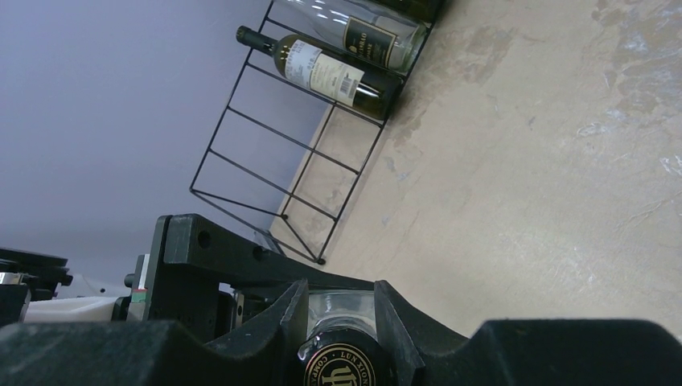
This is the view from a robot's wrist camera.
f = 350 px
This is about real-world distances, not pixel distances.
Pixel (222,238) and pixel (339,60) sit about 45cm from each other.
In camera coordinates, pixel (396,117) has a depth of 58cm.
Depth-wise, pixel (339,60) exceeds pixel (444,208) by 10cm.
Out of pixel (285,315) and pixel (49,164), the one further from the camera is pixel (49,164).
Measured from the camera, pixel (222,238) is 17cm away.
The distance between the lens and pixel (185,157) is 72cm.
